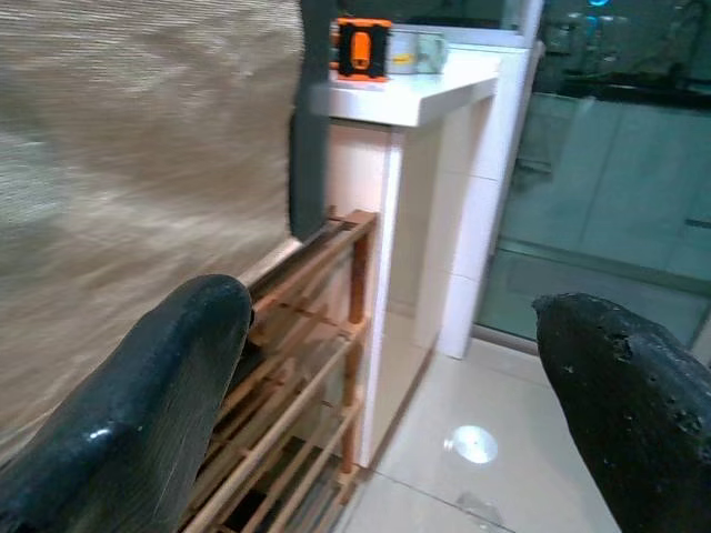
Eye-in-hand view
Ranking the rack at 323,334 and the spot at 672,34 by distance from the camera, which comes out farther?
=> spot at 672,34
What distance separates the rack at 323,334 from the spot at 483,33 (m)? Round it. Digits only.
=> 0.70
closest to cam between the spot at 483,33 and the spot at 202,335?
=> spot at 202,335
